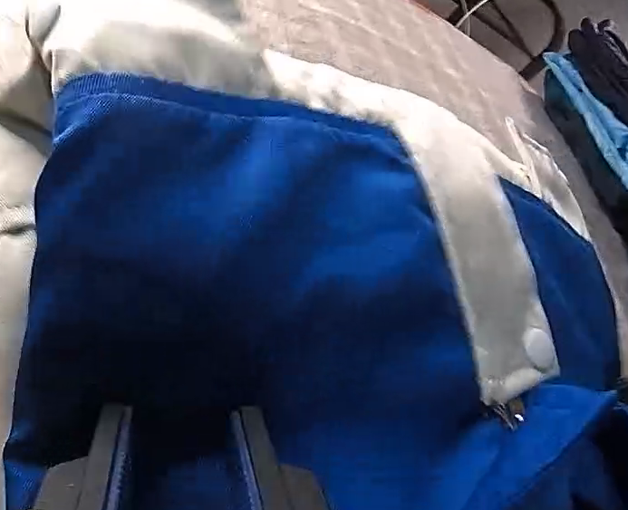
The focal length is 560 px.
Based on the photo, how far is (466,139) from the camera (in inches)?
8.89

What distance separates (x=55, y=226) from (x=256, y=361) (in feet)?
0.191

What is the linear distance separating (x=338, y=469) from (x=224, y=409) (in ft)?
0.118

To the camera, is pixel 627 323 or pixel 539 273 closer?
pixel 539 273

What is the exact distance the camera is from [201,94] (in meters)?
0.147

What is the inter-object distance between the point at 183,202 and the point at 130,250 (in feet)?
0.061

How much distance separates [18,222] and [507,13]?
1496 millimetres

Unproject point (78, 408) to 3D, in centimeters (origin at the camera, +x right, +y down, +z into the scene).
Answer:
(-5.2, 3.5, 11.4)

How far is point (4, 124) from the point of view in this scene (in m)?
0.175

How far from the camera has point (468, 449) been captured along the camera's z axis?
15.7cm

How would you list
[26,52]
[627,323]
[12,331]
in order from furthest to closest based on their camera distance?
[627,323] → [26,52] → [12,331]

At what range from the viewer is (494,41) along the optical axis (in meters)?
1.259

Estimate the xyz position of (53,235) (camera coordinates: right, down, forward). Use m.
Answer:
(-0.055, -0.004, 0.111)

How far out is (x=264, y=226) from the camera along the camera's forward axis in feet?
0.455

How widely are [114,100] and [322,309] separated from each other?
74 millimetres

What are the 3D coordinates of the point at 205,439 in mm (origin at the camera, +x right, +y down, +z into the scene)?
(-25, 45, 129)

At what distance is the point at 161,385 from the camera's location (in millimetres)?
124

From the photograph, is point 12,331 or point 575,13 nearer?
point 12,331

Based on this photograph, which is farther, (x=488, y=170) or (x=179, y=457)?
(x=488, y=170)

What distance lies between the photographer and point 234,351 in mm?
132

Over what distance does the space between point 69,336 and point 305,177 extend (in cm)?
7.6

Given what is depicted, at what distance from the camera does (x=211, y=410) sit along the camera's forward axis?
0.429 feet

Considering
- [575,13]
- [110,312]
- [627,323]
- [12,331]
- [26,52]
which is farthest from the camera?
[575,13]
